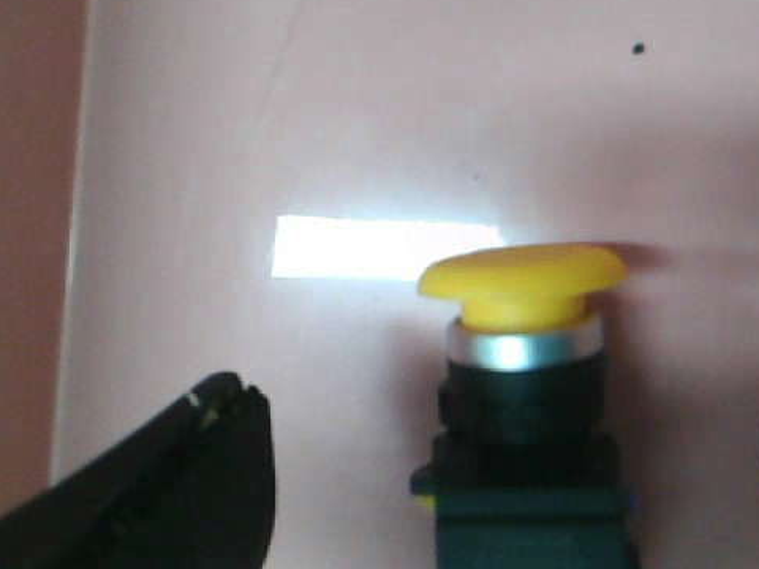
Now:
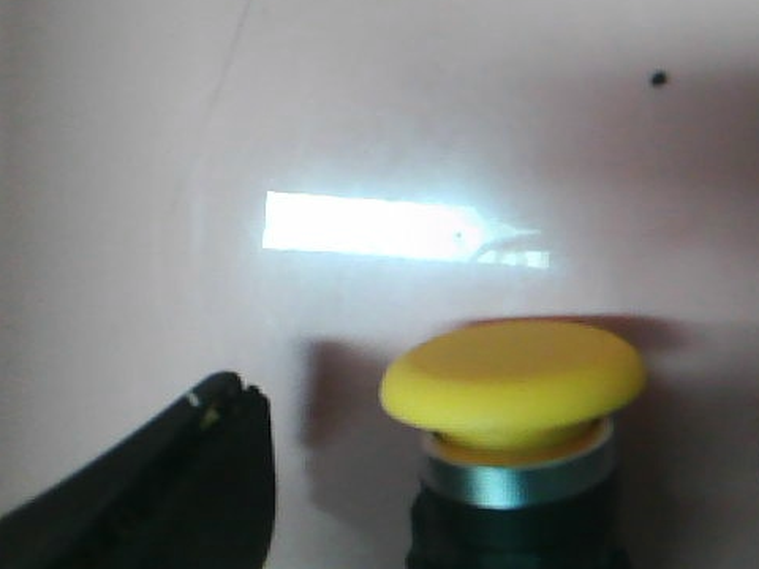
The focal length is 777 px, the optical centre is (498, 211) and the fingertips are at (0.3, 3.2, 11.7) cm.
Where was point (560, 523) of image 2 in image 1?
[559, 383]
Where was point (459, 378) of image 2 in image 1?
[478, 268]
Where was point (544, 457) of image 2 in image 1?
[547, 329]
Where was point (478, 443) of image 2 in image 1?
[493, 321]
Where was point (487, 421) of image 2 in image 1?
[501, 299]
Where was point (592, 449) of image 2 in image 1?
[584, 326]
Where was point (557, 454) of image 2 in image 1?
[558, 328]
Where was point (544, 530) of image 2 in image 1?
[547, 389]
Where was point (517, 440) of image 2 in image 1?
[526, 316]
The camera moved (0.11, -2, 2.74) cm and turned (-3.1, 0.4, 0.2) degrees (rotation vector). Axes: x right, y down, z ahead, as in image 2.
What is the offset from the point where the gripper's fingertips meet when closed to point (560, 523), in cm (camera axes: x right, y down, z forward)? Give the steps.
Match in image 1: (559, 383)
Lens distortion: small
Corrected for the turn = (559, 383) rotated by (3.1, -0.4, -0.2) degrees = (553, 339)
Parallax in y = 339 - 523 = -184 px
Pixels from centre = 339 - 211 = 128 px
Depth = (focal length × move down - pixels from centre × move ahead) / parallax = (777 × (-2) - 128 × 2.74) / (-184) = (-1554 - 350.72) / (-184) = -1904.72 / (-184) = 10.4 cm
Right of the camera = (x - centre x) × depth / focal length = (560 - 498) × 10.4 / 777 = 0.8 cm
Down from the camera = (y - centre y) × depth / focal length = (523 - 211) × 10.4 / 777 = 4.2 cm
Offset = (right, down, depth) - fingertips = (0.8, 4.2, 10.4) - (0.3, 3.2, 11.7) = (0.5, 1.0, -1.3) cm
Between the fingers? yes
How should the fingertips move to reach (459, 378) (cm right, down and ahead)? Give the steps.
Match in image 1: (478, 268)
Lens distortion: small
Corrected for the turn = (478, 268) rotated by (3.1, -0.4, -0.2) degrees = (473, 226)
Parallax in y = 226 - 378 = -152 px
Pixels from centre = 226 - 211 = 15 px
Depth = (focal length × move down - pixels from centre × move ahead) / parallax = (777 × (-2) - 15 × 2.74) / (-152) = (-1554 - 41.1) / (-152) = -1595.1 / (-152) = 10.5 cm
Right of the camera = (x - centre x) × depth / focal length = (459 - 498) × 10.5 / 777 = -0.5 cm
Down from the camera = (y - centre y) × depth / focal length = (378 - 211) × 10.5 / 777 = 2.3 cm
Offset = (right, down, depth) - fingertips = (-0.5, 2.3, 10.5) - (0.3, 3.2, 11.7) = (-0.8, -0.9, -1.2) cm
Between the fingers? maybe
